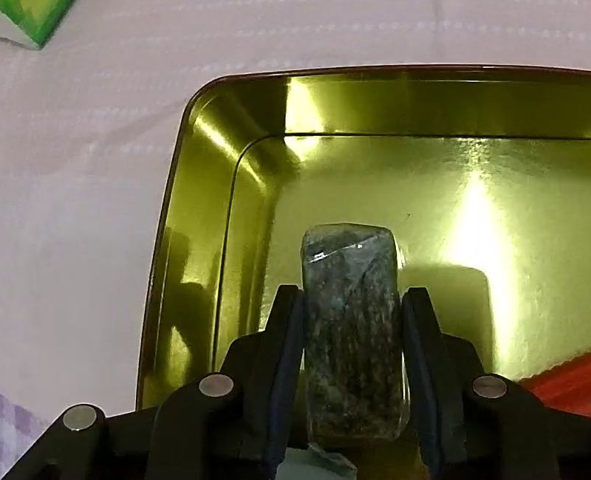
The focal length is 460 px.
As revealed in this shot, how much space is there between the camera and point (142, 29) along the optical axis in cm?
21.2

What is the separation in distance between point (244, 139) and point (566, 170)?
11.9 cm

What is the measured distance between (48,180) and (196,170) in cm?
11.7

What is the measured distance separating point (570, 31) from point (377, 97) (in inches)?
4.01

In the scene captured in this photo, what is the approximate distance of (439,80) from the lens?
0.390ft

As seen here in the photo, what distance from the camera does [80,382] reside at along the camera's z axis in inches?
7.04

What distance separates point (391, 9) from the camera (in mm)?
176

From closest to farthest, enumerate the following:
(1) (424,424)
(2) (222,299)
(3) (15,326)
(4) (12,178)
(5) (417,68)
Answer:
(1) (424,424) < (5) (417,68) < (2) (222,299) < (3) (15,326) < (4) (12,178)

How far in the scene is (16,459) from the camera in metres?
0.181

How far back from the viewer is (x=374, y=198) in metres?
0.161

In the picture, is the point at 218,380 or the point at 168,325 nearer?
the point at 218,380

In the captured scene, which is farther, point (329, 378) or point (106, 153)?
point (106, 153)

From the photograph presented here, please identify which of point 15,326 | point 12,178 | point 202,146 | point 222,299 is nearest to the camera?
point 202,146

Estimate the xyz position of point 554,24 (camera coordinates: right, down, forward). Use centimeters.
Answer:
(10.9, -9.0, 15.4)

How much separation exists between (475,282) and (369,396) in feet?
0.193

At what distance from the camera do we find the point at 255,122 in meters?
0.156

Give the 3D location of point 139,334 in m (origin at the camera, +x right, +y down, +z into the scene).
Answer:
(-0.064, 0.040, 0.176)

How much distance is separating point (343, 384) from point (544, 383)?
6.6 cm

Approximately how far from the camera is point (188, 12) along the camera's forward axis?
0.675 feet

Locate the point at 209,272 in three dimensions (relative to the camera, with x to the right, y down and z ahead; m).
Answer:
(-0.030, 0.011, 0.155)

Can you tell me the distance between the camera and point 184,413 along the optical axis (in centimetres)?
7.6

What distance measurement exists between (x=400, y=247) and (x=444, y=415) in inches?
3.45

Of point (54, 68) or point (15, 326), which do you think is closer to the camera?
point (15, 326)
